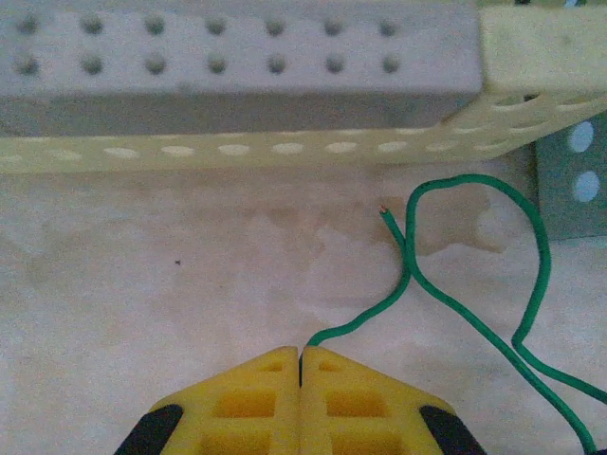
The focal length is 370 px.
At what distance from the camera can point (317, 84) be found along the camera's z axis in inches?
1.61

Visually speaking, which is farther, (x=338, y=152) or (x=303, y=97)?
(x=338, y=152)

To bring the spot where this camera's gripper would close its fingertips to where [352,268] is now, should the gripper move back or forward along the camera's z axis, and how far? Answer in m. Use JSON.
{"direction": "forward", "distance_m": 0.027}

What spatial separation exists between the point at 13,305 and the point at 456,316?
137 mm

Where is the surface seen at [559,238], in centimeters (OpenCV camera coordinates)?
(8.3, 0.2, 11.7)

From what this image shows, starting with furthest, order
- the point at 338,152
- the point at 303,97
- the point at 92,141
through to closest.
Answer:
the point at 338,152, the point at 92,141, the point at 303,97

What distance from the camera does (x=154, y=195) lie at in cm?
11.8

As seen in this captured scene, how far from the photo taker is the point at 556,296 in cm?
12.6

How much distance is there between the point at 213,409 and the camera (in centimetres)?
6.5

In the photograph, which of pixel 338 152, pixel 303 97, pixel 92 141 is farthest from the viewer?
pixel 338 152

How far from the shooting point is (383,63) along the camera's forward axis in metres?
0.04

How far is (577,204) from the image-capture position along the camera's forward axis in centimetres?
10.9

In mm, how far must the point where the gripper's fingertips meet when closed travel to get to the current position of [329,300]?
30

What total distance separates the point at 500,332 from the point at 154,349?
0.11 m

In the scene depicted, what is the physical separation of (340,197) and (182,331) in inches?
2.56

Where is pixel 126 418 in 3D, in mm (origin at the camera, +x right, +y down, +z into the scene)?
(-50, 55, 109)

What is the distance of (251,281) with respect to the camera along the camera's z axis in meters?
0.12

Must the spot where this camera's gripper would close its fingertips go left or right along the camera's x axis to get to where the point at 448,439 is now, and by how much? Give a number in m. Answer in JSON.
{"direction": "right", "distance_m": 0.022}

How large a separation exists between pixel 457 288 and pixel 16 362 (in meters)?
0.14

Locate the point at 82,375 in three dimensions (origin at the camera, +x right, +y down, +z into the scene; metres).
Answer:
(-0.063, 0.043, 0.109)

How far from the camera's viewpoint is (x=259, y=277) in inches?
4.64

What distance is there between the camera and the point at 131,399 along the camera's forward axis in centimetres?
10.9

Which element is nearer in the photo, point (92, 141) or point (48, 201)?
point (92, 141)

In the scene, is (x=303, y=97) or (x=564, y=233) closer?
(x=303, y=97)

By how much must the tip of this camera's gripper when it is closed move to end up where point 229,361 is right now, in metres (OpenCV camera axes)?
(-0.021, 0.006, 0.020)

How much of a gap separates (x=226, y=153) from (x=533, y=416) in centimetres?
12.8

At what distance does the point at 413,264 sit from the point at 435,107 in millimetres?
83
